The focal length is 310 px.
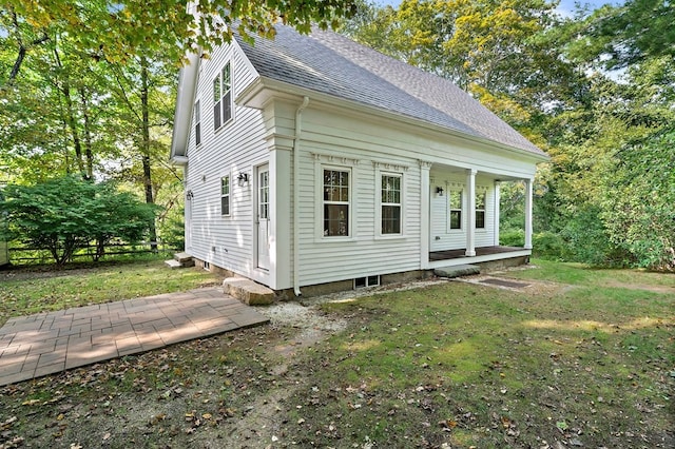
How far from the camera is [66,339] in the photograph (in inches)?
158

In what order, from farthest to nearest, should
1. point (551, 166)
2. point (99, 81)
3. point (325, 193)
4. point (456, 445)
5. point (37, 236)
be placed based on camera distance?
point (551, 166) → point (99, 81) → point (37, 236) → point (325, 193) → point (456, 445)

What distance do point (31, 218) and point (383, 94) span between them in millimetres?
11744

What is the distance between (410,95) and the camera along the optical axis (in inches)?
365

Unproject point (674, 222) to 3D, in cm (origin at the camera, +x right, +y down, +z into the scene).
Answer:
(850, -4, 782)

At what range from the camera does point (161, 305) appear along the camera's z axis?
18.6ft

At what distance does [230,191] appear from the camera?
26.4 feet

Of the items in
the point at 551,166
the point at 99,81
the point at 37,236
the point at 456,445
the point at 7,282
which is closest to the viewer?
the point at 456,445

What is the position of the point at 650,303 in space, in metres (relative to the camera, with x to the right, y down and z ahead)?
(6.13, 1.54, 6.08)

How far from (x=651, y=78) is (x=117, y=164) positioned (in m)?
24.0

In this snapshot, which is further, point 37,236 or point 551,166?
point 551,166

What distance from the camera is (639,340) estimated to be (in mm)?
4199

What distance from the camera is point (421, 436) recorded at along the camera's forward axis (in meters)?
2.29

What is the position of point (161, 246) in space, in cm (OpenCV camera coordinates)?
(-836, 103, 1477)

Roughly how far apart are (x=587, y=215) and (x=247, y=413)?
13.5 metres

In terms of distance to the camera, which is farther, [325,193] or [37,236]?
[37,236]

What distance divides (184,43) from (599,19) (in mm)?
6544

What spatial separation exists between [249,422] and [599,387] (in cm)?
329

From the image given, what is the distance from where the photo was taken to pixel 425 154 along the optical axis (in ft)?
27.1

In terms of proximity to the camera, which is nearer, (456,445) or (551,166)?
(456,445)

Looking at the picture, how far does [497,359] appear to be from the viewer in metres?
3.55

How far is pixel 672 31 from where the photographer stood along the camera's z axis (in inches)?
167

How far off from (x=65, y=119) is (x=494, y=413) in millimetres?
18585
